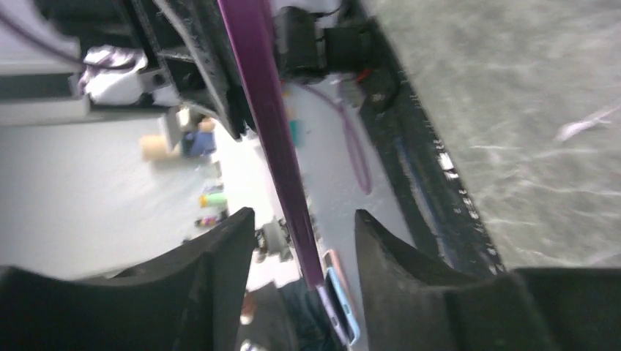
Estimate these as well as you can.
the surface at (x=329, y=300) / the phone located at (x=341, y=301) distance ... 3.4 cm
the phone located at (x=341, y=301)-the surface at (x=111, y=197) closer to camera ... the phone located at (x=341, y=301)
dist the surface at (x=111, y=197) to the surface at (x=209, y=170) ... 83.6 cm
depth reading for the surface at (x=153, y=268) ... 7.7 cm
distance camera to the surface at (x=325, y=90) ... 61.6 cm
